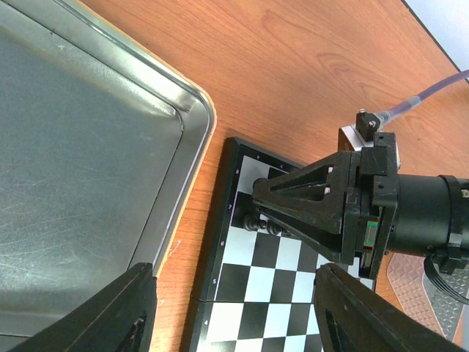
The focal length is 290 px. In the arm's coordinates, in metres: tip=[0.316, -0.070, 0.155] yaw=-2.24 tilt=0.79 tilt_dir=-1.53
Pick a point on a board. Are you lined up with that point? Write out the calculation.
Board: at (251, 304)
Spot straight below the gripper: (119, 233)
Offset right in the image: about 0.114 m
Offset up in the image: about -0.075 m
Image right, in the arm's axes = (cos(yaw), sin(yaw)) = (cos(-2.24), sin(-2.24)) = (-0.620, -0.784)
Image up, in the arm's axes = (-sin(yaw), cos(yaw)) = (0.784, -0.620)
Move = offset right * image right + offset up * image up = 0.114 * (-0.620, -0.784) + (-0.075) * (0.784, -0.620) = (-0.129, -0.043) m
Goal = tip + move = (0.316, -0.070) + (-0.129, -0.043) = (0.187, -0.113) m
Length of the move = sqrt((-0.129)^2 + (-0.043)^2) = 0.136 m
Lined up (within 0.02 m)? 0.136 >= 0.02, so no
